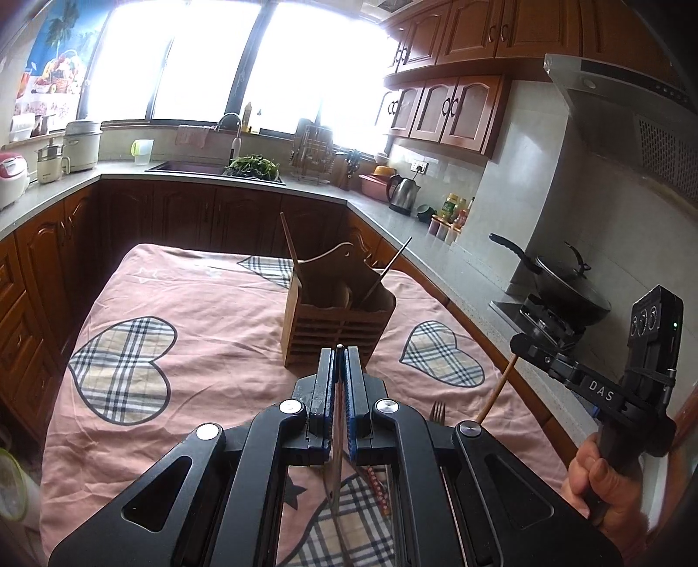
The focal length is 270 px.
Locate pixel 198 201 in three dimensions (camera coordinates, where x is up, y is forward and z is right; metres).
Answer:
(0.438, 1.214, -0.710)

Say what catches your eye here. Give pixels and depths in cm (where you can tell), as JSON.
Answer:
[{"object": "pink cloth", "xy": [209, 305], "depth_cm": 45.8}, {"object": "wooden holder", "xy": [338, 322], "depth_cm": 37.9}, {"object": "dark chopstick", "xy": [337, 475]}]

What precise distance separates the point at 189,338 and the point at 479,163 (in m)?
1.45

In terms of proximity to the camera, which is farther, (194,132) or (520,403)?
(194,132)

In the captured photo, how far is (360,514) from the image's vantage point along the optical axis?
0.22 meters

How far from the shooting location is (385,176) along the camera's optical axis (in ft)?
5.78

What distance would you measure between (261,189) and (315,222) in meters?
0.35

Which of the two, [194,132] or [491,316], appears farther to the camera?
[194,132]

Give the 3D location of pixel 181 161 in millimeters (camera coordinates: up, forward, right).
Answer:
(849, 1468, -1050)

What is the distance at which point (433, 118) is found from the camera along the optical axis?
117.9cm

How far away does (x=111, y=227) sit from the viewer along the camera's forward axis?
107.8cm

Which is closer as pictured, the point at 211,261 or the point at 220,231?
the point at 211,261

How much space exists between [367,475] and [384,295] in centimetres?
26.3

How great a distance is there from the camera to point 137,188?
3.431 feet

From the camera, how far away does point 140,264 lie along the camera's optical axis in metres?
0.48

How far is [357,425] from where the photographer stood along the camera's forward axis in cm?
7.2

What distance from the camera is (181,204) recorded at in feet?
3.89

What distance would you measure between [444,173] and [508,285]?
3.153 ft
